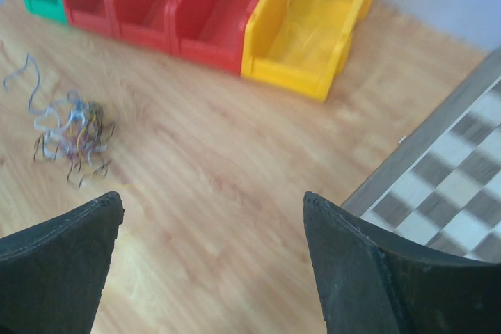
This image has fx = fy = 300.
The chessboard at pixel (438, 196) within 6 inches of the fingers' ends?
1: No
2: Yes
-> 1
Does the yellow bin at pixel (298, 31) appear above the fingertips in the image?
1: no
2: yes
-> 2
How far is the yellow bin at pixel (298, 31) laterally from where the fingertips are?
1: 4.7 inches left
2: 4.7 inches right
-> 2
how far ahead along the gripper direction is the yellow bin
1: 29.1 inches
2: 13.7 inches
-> 2
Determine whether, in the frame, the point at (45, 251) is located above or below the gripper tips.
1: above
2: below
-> 2
